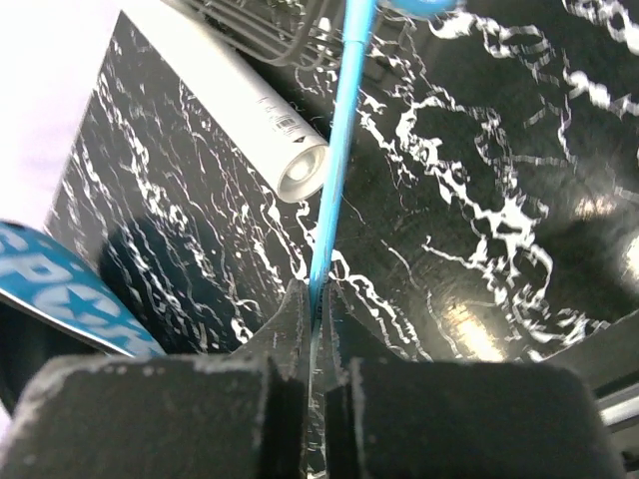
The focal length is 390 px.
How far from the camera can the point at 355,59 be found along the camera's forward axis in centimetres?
11.1

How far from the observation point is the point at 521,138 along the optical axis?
10.90 inches

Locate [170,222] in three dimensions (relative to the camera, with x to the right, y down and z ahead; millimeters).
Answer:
(-220, -31, 559)

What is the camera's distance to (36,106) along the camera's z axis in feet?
2.15

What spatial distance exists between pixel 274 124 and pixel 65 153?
624 millimetres

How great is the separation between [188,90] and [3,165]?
1.502ft

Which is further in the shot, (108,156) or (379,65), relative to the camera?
(108,156)

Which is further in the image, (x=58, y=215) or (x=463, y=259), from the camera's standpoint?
(x=58, y=215)

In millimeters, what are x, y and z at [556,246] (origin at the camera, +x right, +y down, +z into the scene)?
(162, 2, 270)

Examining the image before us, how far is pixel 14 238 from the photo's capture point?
607 millimetres

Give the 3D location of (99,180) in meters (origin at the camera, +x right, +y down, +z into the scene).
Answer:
(-0.397, -0.113, 0.686)

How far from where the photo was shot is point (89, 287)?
57.7 centimetres

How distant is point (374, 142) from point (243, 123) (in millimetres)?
122

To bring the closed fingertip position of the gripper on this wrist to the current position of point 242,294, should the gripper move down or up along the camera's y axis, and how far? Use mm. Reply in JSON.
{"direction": "down", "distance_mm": 43}

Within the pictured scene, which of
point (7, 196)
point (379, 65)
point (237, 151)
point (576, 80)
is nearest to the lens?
point (576, 80)

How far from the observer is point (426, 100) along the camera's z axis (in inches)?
12.46

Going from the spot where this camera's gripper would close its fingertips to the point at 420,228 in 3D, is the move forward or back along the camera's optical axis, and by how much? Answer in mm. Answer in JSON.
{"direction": "forward", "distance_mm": 180}

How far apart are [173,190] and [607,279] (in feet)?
1.66

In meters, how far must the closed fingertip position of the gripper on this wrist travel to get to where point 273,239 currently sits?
0.29

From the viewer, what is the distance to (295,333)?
0.10m

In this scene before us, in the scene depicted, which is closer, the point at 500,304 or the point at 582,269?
the point at 582,269

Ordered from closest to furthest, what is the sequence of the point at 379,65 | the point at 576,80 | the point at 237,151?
the point at 576,80, the point at 379,65, the point at 237,151

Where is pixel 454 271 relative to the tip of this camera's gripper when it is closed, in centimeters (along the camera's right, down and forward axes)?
(10.8, 0.3, 16.6)

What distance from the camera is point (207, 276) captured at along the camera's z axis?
516mm

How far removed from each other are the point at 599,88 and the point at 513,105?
0.05 metres

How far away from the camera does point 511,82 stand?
0.28 m

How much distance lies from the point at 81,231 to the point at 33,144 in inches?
6.87
